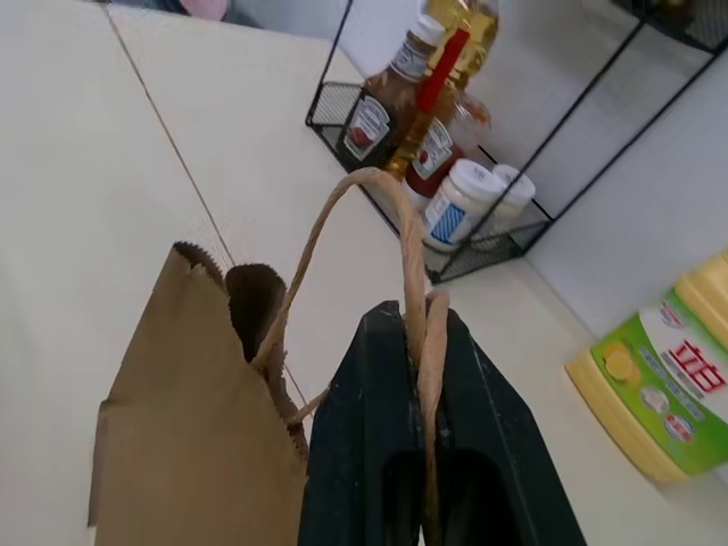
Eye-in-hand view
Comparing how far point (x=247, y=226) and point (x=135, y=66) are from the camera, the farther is point (x=135, y=66).
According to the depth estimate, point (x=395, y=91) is 49 centimetres from the camera.
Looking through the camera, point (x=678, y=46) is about 43 centimetres away.
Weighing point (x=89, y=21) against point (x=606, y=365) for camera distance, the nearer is point (x=606, y=365).
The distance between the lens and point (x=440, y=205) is 50 centimetres.
